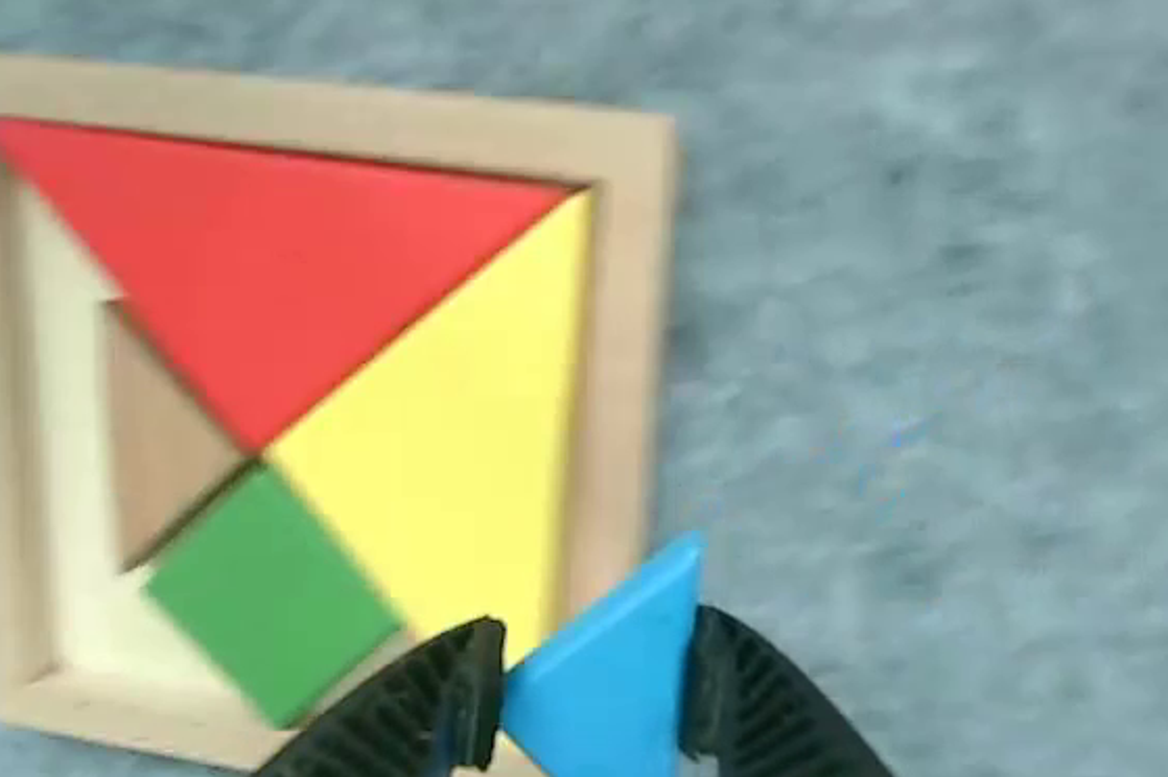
Input: How much jaw opening does the green square seen at (255,579) require? Answer in a sentence.
Output: The span of the green square seen at (255,579) from edge to edge is 1.4 inches.
